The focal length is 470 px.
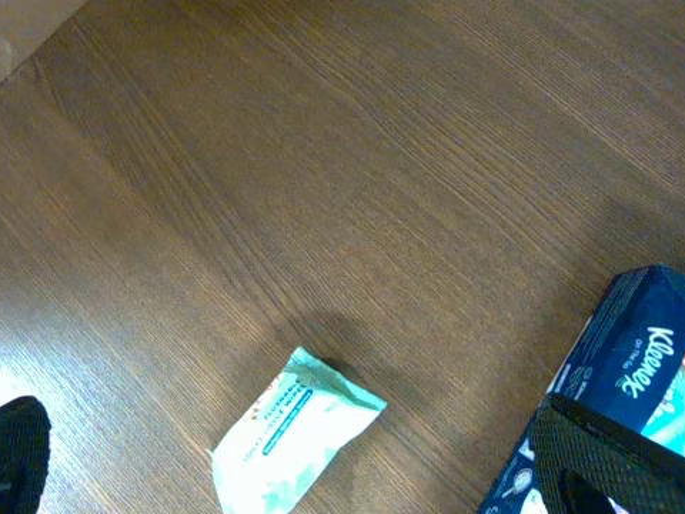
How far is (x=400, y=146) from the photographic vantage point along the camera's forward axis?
1.215ft

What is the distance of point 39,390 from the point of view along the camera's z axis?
33.9 cm

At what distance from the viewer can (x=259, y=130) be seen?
37.8cm

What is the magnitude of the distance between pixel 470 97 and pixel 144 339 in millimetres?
318

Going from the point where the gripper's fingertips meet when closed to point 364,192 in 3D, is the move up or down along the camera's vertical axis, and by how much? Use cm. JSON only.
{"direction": "up", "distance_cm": 8.4}

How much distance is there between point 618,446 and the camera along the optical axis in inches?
2.73

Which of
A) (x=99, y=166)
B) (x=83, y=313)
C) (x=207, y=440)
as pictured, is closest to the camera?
(x=207, y=440)

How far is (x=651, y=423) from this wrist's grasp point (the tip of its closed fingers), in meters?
0.252

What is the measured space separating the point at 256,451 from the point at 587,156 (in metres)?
0.319

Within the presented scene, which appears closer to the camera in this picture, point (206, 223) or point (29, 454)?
point (29, 454)

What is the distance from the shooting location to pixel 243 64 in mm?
391

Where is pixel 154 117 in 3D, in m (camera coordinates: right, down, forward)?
(-0.160, -0.119, 0.384)

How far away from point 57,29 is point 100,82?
0.248ft

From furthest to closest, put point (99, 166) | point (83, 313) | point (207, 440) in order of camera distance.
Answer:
1. point (99, 166)
2. point (83, 313)
3. point (207, 440)

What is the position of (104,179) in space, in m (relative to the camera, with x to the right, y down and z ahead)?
(-0.199, -0.065, 0.374)

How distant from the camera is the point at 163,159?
0.376 meters

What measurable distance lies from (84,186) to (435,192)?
28.8cm

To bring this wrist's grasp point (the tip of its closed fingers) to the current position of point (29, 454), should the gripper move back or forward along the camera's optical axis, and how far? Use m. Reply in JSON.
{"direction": "back", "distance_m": 0.023}

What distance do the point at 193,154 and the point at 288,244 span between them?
0.369 ft

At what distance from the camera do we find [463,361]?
0.335 m

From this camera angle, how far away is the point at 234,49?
39.5cm

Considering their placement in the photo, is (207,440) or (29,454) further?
(207,440)

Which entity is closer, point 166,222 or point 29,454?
point 29,454

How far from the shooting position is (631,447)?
6.9 cm

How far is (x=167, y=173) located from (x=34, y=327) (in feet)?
0.532

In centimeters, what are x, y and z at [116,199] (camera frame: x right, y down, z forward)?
(-18.7, -4.8, 37.0)

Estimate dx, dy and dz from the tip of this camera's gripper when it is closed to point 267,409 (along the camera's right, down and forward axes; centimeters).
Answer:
(-4.0, 6.3, 19.8)
